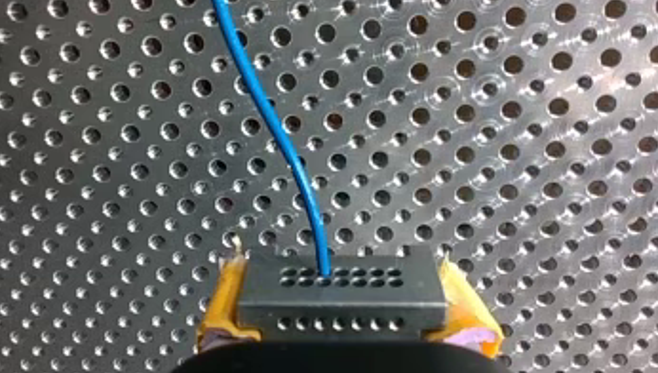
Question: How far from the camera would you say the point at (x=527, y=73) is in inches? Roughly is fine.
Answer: The depth is 10 inches.

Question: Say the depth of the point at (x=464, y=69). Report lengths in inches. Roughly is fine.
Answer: Approximately 10 inches.

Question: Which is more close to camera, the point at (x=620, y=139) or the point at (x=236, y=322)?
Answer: The point at (x=236, y=322) sits closer.

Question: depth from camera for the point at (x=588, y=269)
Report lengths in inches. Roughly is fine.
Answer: Depth: 11 inches.

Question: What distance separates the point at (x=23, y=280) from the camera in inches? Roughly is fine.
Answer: Maybe 13 inches.

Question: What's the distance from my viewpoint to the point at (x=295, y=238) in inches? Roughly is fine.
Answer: That's 12 inches.

